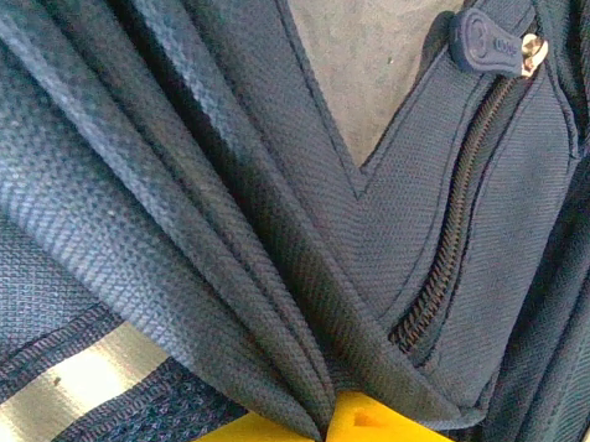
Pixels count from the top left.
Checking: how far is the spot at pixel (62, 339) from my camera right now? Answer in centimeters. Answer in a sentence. I'd say 9.3 cm.
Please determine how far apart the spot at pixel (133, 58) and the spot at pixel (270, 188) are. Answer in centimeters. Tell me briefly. Just about 2.8 cm.
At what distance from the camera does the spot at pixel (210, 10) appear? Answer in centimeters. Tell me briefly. Looks like 7.6 cm.
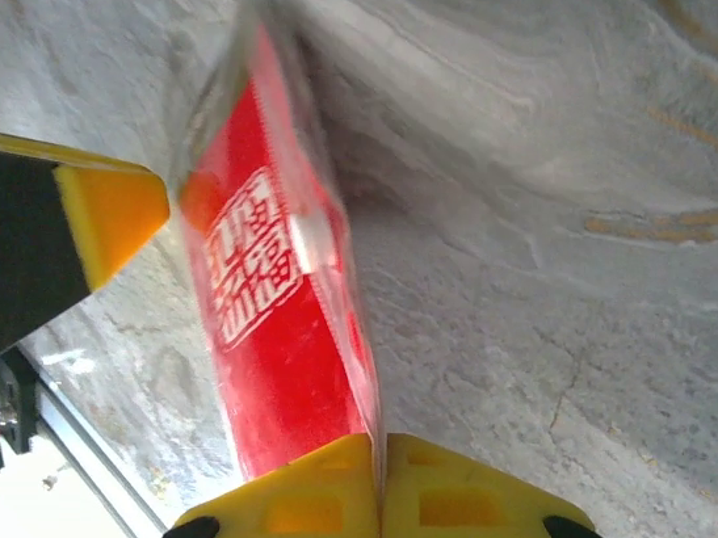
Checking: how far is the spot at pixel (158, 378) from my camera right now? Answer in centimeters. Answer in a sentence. I'd say 21.5 cm.
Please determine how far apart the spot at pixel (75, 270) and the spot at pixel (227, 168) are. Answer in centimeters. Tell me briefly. Just about 4.9 cm.
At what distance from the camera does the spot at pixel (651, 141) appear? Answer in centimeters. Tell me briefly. Looks like 8.8 cm.
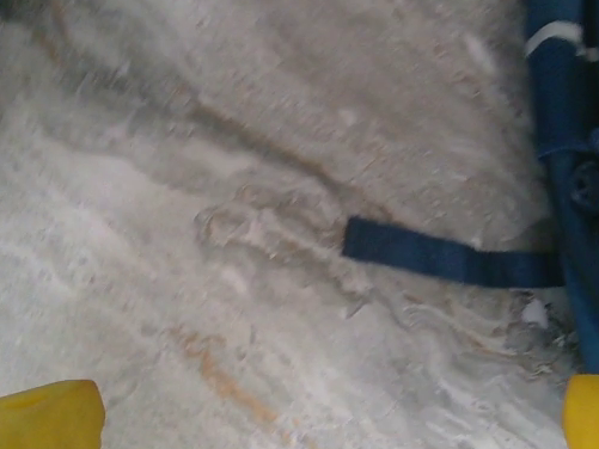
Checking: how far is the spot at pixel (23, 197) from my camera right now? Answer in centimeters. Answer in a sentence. I'd say 22.4 cm.
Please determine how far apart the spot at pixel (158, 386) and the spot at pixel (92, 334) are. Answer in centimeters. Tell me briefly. Just about 4.0 cm.
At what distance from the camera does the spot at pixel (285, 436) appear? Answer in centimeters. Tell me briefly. Looks like 24.6 cm.
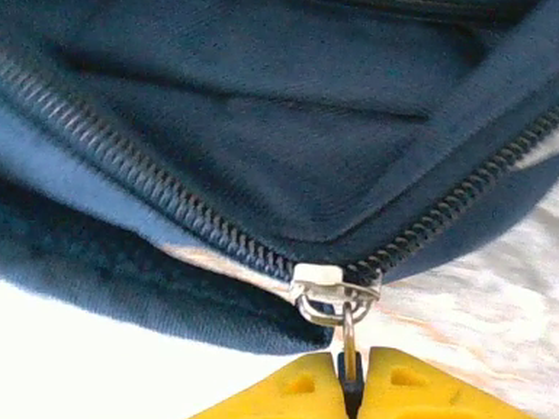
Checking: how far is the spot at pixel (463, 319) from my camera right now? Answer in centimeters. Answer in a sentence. I'd say 18.8 cm.
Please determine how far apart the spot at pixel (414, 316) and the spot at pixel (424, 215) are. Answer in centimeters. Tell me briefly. Just about 9.2 cm.
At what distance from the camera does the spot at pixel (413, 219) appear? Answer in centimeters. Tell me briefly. Looks like 10.8 cm.
